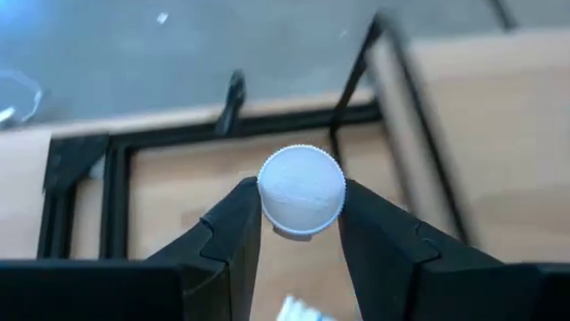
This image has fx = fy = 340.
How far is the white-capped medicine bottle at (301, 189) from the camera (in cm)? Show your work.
Physical span ≈ 2.7 cm
Edge pixels: (276, 151), (326, 226)
Span in pixels = √((326 - 276)² + (226 - 151)²) = 90 px
Depth = focal length × physical span / span in pixels = 340 × 2.7 / 90 = 10.2 cm
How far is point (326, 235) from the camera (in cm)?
33.4
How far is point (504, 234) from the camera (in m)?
0.193
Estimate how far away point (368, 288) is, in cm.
8.0
